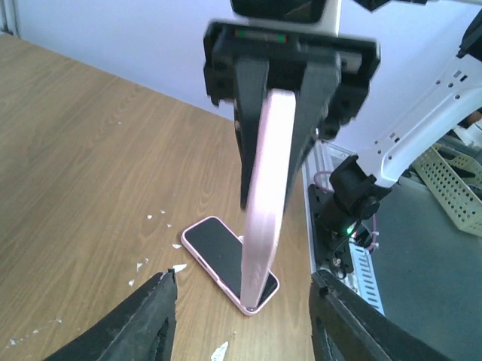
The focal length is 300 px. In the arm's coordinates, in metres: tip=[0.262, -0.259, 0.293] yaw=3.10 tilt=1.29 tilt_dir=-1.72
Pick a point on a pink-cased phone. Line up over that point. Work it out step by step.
Pink-cased phone: at (265, 206)
Going straight down, the gripper lands: below the picture
Error right in the picture ≈ 0.001 m
Error up in the picture ≈ 0.019 m
Picture right, in the arm's axes = (cos(yaw), sin(yaw)) = (cos(3.10), sin(3.10)) = (-0.999, 0.042)
Picture up, in the arm's axes = (-sin(yaw), cos(yaw)) = (-0.042, -0.999)
Move = error right × picture right + error up × picture up = 0.001 × (-0.999, 0.042) + 0.019 × (-0.042, -0.999) = (-0.002, -0.019) m
New position = tip + move = (0.262, -0.259) + (-0.002, -0.019) = (0.260, -0.278) m
Length of the move = √((-0.002)² + (-0.019)²) = 0.019 m
Lined up before moving (within 0.02 m)? 0.019 < 0.02, so yes
